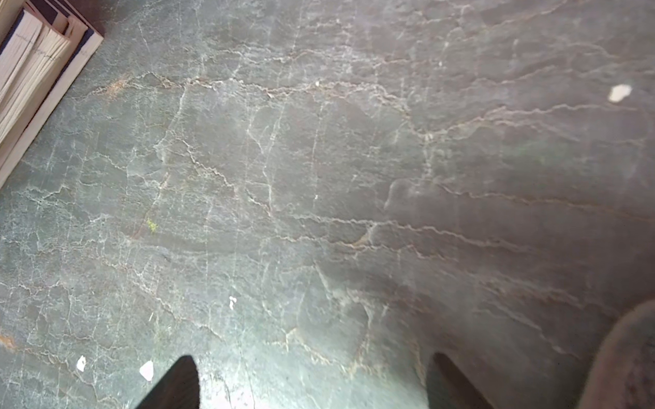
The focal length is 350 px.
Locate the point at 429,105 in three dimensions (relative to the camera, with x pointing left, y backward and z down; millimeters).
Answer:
(-46, -158, -42)

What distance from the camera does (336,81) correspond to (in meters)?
0.174

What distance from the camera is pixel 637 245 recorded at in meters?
0.128

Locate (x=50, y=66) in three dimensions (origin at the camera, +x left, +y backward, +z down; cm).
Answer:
(19.2, -22.5, -8.9)

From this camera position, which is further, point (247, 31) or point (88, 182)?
point (88, 182)

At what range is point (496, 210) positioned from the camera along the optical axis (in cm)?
14.3

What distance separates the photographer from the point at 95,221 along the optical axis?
21.2 cm

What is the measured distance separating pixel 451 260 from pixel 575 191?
51mm

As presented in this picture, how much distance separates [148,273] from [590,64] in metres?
0.228

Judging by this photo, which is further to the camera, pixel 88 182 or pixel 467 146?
pixel 88 182

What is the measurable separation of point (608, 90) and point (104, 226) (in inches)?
10.28

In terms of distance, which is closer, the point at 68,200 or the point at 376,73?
the point at 376,73

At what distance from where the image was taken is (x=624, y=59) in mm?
137

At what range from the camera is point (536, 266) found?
13.6 centimetres

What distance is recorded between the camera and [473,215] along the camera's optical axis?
14.5cm

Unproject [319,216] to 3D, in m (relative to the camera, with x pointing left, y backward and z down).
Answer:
(0.004, -0.166, 0.005)

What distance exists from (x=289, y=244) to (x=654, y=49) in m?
0.162

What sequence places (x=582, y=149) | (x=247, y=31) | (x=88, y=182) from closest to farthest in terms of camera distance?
(x=582, y=149)
(x=247, y=31)
(x=88, y=182)

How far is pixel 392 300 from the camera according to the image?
0.150m

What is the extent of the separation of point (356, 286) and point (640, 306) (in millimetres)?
98

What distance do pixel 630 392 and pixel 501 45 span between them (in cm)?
12.7

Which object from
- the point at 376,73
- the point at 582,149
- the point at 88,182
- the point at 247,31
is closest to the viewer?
the point at 582,149

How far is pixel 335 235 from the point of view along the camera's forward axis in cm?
16.2
